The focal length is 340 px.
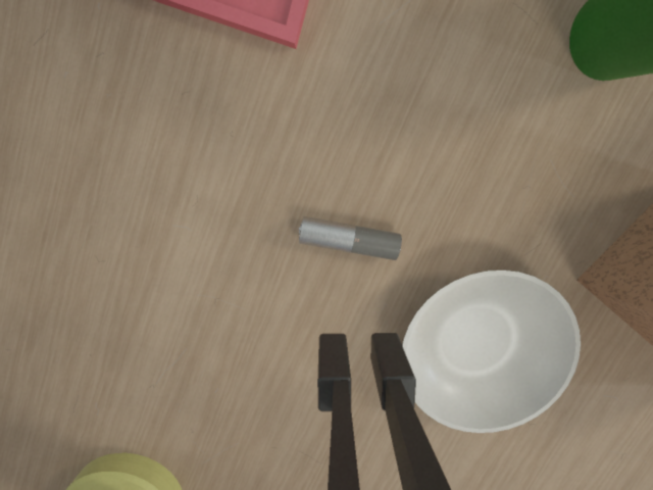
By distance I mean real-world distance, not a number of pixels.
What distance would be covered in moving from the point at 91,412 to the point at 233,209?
0.196 m

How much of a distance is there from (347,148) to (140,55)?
139 mm

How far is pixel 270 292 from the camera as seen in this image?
24.3cm

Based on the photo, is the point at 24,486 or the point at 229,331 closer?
the point at 229,331

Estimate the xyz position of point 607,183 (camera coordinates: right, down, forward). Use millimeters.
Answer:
(187, -41, 228)

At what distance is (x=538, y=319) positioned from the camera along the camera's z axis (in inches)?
9.33

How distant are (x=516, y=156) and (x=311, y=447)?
26.1 centimetres

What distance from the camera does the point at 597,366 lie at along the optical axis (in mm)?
257

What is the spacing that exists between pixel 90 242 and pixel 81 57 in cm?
11.6

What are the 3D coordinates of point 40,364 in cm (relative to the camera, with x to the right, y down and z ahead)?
(-21.3, 8.9, 25.5)

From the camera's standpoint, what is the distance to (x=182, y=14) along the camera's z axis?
0.674ft

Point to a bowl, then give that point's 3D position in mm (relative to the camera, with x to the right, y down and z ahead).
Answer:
[492, 351], at (121, 78, 250)

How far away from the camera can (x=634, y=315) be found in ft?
0.710

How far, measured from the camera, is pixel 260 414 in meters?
0.265

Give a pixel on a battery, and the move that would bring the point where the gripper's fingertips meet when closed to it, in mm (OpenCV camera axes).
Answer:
[350, 238], offset (5, -37, 106)

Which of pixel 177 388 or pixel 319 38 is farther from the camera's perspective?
pixel 177 388

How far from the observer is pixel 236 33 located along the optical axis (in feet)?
0.681

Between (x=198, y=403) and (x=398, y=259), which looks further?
(x=198, y=403)

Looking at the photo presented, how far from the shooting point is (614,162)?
22.5cm
